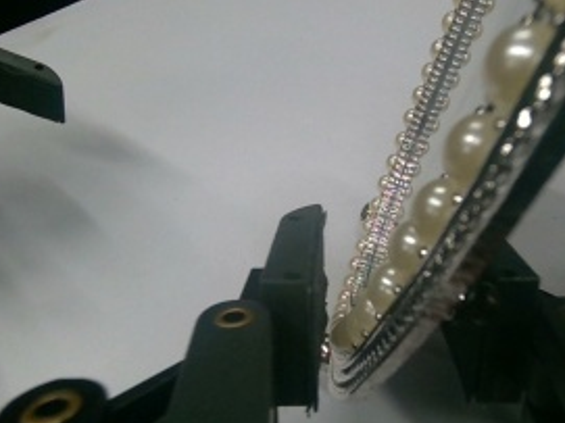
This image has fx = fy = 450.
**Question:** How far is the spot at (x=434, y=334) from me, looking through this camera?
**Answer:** Close to 0.139 m.

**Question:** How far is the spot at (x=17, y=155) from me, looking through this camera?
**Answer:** Close to 0.268 m.

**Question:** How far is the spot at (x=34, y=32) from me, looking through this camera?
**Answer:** Close to 0.393 m.

